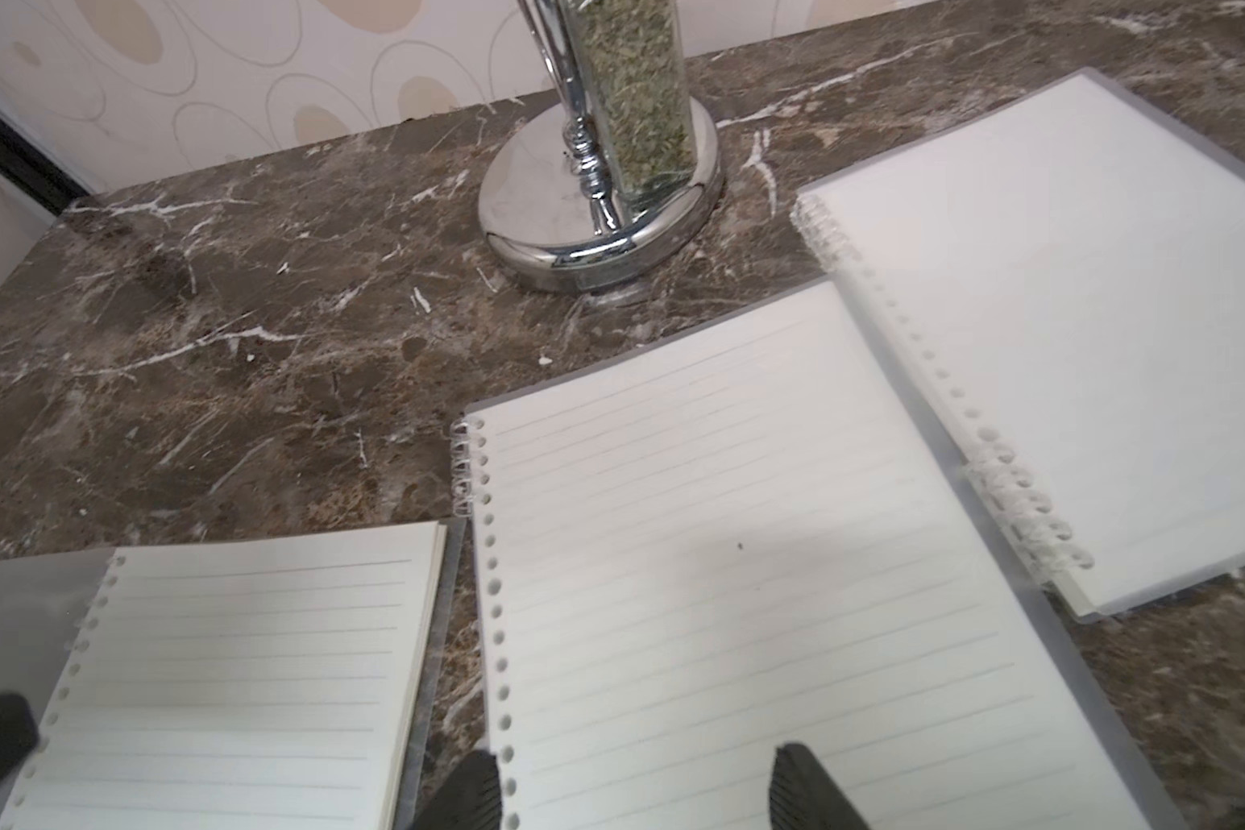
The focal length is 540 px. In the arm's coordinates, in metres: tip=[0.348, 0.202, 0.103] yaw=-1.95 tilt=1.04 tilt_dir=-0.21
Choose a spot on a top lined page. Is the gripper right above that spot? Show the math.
Top lined page: at (1150, 325)
Where the gripper would land: (711, 795)
Gap right in the image ≈ 0.171 m
Gap up in the image ≈ 0.139 m
Image right, in the arm's axes = (cos(yaw), sin(yaw)) = (cos(-1.95), sin(-1.95)) = (-0.370, -0.929)
Image up, in the arm's axes = (-sin(yaw), cos(yaw)) = (0.929, -0.370)
Move = gap right · image right + gap up · image up = 0.171 · (-0.370, -0.929) + 0.139 · (0.929, -0.370) = (0.066, -0.210) m
Target = tip + move = (0.348, 0.202) + (0.066, -0.210) = (0.414, -0.008) m
Distance to move = √(0.066² + (-0.210)²) = 0.220 m
Lined up (within 0.02 m)? 0.220 ≥ 0.02, so no
